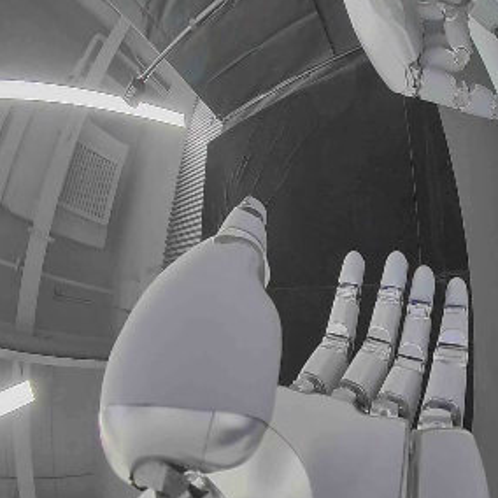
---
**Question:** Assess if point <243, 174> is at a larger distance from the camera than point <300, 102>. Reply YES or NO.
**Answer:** YES

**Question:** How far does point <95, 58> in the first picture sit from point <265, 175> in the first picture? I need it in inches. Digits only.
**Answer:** 78.5

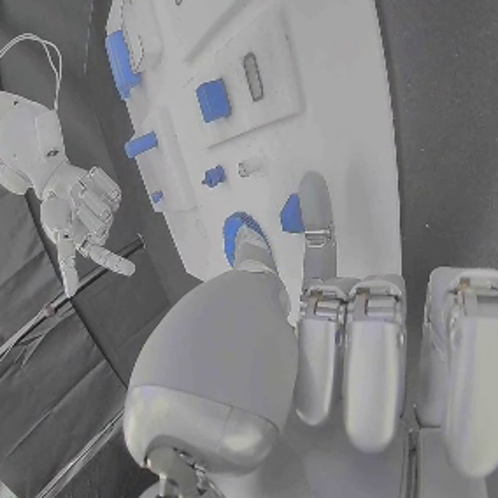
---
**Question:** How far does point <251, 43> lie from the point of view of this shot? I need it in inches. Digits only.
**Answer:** 4.9

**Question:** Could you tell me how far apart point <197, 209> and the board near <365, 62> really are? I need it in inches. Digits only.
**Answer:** 9.3

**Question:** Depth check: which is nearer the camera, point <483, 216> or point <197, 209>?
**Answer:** point <483, 216>

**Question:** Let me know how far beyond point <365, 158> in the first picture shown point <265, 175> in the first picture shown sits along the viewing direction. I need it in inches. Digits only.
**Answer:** 13.8

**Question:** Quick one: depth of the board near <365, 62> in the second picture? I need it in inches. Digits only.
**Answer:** 3.5

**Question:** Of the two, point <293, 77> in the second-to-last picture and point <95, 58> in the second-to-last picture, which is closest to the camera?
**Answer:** point <293, 77> in the second-to-last picture

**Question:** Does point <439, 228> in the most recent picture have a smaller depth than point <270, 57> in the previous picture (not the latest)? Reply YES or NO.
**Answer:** YES

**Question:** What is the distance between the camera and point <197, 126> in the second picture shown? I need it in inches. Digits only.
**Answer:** 8.0

